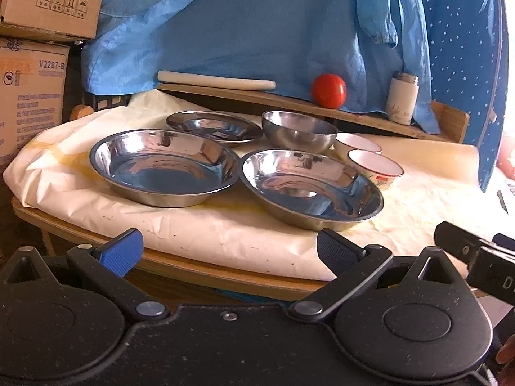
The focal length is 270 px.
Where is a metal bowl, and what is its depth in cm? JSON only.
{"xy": [153, 167], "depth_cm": 29.3}
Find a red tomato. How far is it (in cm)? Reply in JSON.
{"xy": [327, 89], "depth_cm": 47.6}
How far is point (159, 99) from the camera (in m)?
0.517
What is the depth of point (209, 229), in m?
0.204
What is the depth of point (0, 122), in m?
0.224
